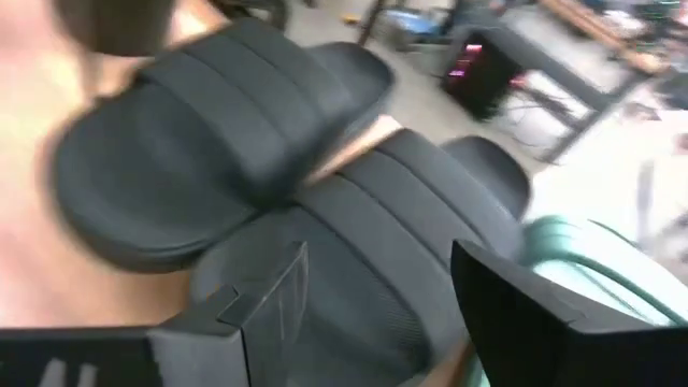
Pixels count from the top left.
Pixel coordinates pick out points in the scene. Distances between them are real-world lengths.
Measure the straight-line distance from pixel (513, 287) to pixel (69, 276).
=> 19.3 cm.
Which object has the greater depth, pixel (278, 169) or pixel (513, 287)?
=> Pixel (278, 169).
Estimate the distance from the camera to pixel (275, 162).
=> 16.1 cm.
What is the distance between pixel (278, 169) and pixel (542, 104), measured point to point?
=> 293.2 cm.
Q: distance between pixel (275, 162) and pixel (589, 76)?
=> 277.8 cm.
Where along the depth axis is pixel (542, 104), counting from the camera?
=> 261.2 cm.
